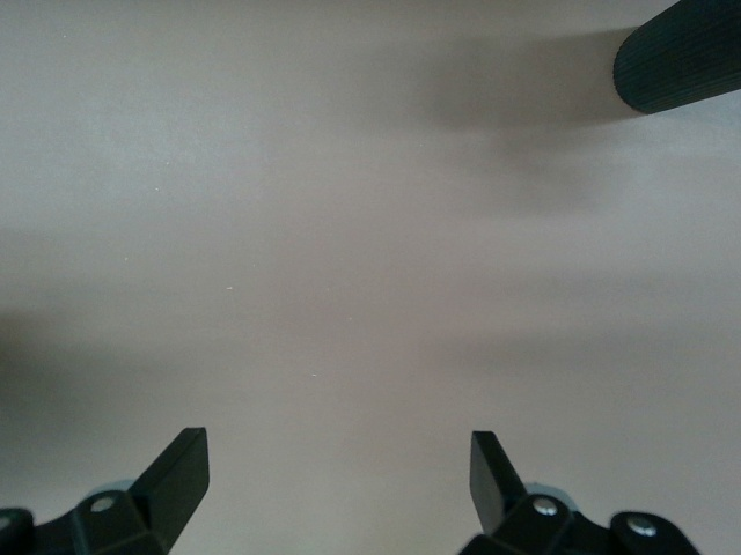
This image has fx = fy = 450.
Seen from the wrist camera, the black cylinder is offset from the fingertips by 27.9 cm to the right.
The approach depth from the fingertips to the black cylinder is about 24.9 cm.
